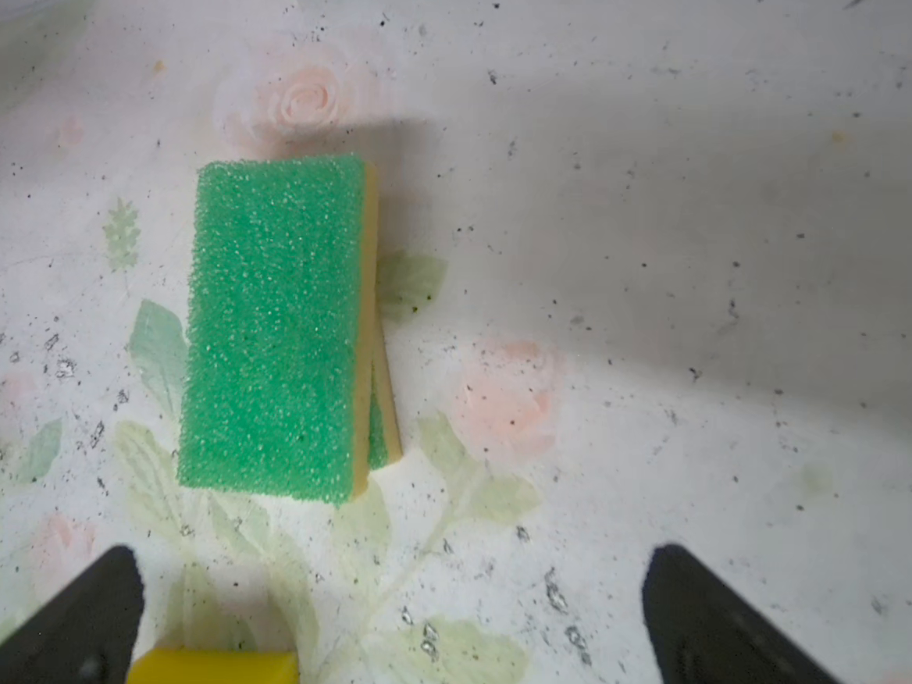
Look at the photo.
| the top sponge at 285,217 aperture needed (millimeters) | 71 |
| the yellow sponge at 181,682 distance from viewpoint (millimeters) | 204 |
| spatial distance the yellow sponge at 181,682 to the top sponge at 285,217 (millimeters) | 173 |
